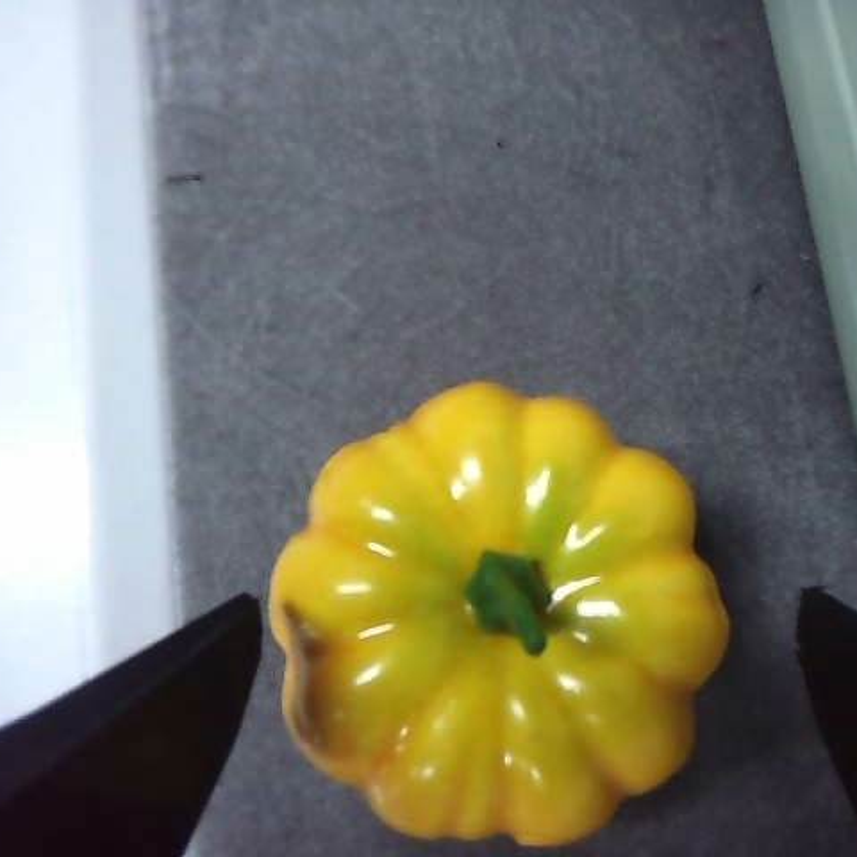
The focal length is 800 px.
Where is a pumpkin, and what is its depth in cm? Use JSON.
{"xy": [500, 706], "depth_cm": 11.3}
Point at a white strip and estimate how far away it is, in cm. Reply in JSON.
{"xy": [33, 449], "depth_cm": 18.5}
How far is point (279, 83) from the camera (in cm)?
20.6
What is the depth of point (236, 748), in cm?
17.2
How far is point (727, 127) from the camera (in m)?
0.206
